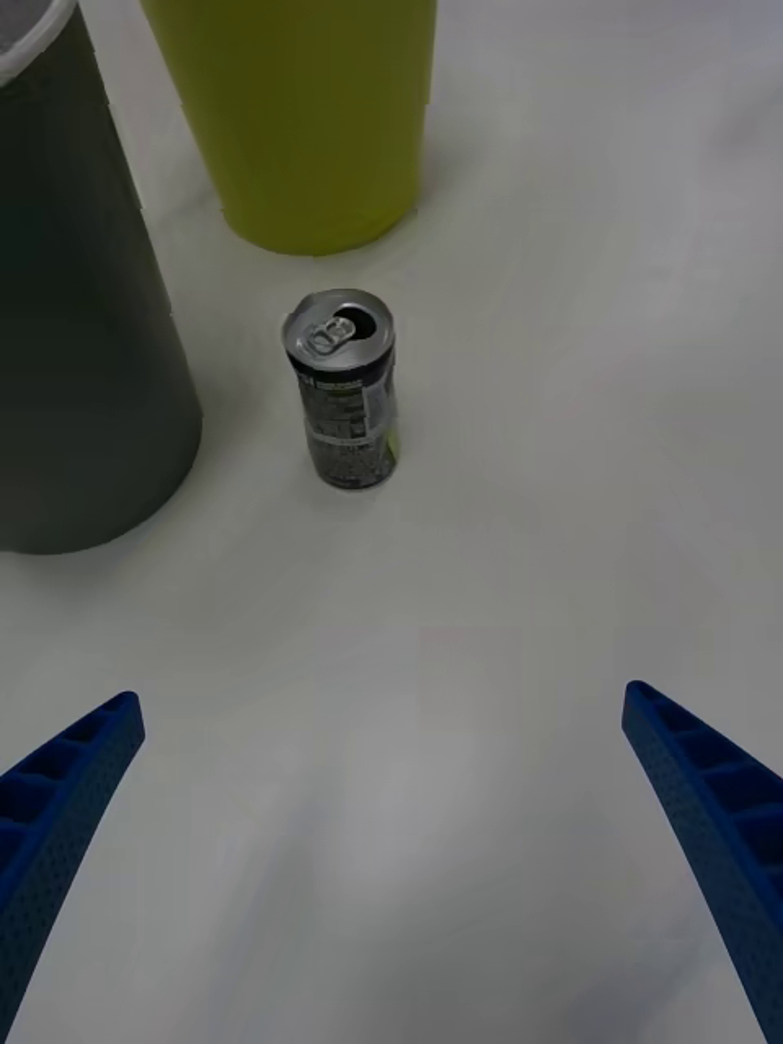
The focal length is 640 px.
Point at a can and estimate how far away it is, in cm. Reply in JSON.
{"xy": [343, 361], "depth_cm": 28.8}
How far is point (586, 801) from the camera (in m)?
0.29
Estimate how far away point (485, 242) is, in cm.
47.3
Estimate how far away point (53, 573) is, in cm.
35.6
